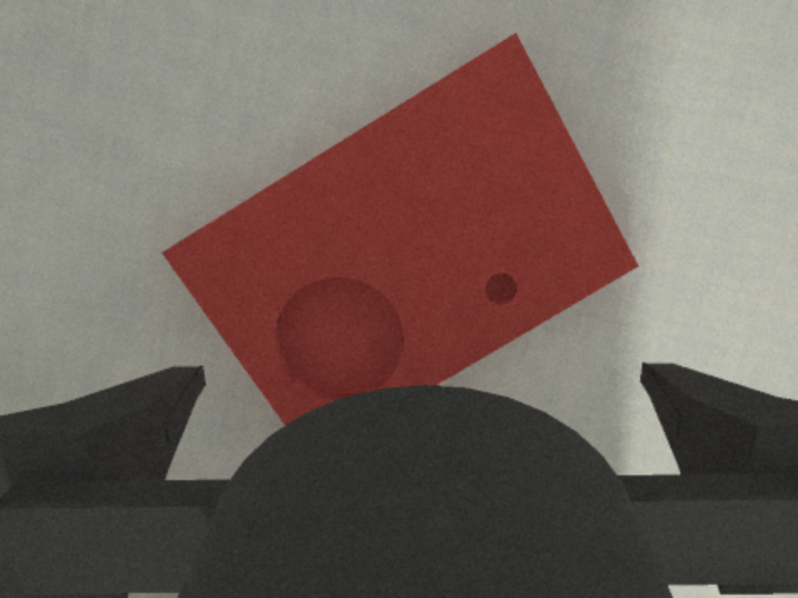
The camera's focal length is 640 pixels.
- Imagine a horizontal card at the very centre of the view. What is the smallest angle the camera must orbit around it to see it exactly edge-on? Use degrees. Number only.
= 78
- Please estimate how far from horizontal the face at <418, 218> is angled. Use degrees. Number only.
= 0
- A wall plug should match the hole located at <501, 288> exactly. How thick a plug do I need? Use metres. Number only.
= 0.009
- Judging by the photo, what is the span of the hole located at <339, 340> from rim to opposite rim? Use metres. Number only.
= 0.035
